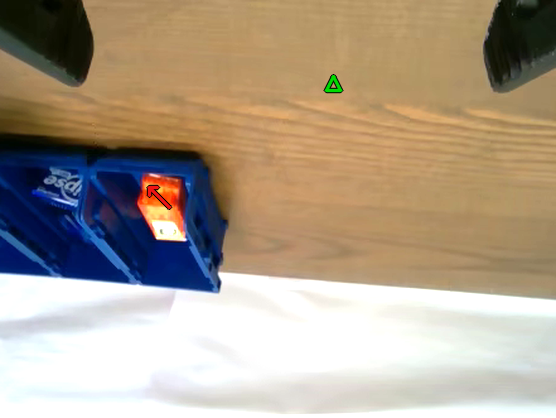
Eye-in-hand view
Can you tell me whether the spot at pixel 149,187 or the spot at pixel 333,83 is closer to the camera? spot at pixel 333,83
